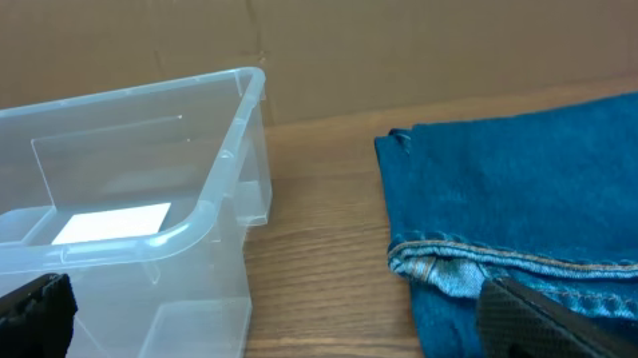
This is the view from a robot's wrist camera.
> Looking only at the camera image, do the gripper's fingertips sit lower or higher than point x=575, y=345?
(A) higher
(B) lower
A
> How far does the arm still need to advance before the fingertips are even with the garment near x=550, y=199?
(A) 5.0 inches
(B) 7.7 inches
B
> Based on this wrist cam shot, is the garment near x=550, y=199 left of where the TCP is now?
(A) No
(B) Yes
A
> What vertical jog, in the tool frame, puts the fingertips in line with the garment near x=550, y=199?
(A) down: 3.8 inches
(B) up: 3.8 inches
A
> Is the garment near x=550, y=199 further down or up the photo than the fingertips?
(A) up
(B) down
A
